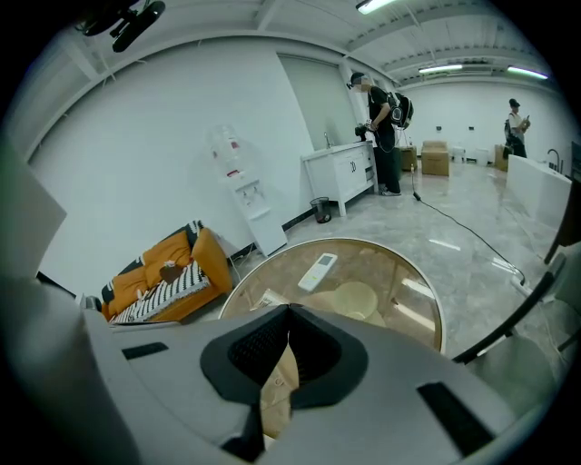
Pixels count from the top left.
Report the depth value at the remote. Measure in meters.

Its depth is about 0.40 m.

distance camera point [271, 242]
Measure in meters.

It's 1.42 m away.

